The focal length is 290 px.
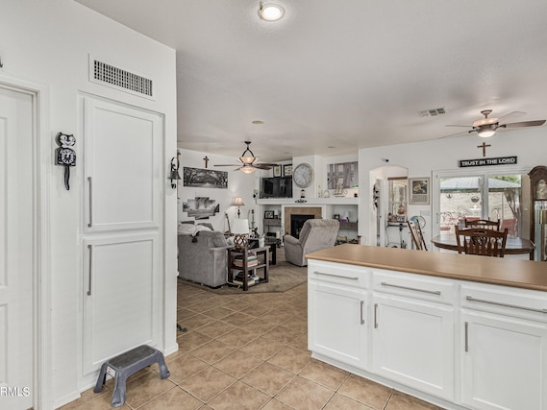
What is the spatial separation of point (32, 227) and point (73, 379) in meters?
1.08

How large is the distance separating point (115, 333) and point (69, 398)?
0.46 meters

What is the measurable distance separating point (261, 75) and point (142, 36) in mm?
1273

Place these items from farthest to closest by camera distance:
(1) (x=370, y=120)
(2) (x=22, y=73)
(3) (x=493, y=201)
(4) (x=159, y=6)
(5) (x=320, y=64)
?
(3) (x=493, y=201)
(1) (x=370, y=120)
(5) (x=320, y=64)
(4) (x=159, y=6)
(2) (x=22, y=73)

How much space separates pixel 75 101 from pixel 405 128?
5294 millimetres

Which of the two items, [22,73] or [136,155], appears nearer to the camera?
[22,73]

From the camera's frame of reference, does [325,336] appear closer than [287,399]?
No

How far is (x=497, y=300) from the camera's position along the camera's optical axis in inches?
66.8

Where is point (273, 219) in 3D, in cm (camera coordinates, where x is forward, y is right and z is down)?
(996, 0, 49)

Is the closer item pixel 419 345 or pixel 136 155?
pixel 419 345

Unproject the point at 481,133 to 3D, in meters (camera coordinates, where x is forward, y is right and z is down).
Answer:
(4.33, 3.06, -1.05)

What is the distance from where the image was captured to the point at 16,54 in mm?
1730

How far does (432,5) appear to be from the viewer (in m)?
2.09

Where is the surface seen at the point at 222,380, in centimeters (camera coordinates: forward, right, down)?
(220, -39, 133)

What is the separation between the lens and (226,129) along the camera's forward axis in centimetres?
562

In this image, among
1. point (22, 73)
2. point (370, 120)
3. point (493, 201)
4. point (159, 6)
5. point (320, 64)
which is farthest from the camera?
point (493, 201)

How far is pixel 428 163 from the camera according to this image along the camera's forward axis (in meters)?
6.63

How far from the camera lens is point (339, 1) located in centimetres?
205

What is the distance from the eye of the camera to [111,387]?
211cm

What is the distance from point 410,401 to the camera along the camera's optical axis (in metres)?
1.97

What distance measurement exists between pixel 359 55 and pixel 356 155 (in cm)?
588

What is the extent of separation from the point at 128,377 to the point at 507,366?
8.15ft

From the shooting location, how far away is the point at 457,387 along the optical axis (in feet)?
5.97
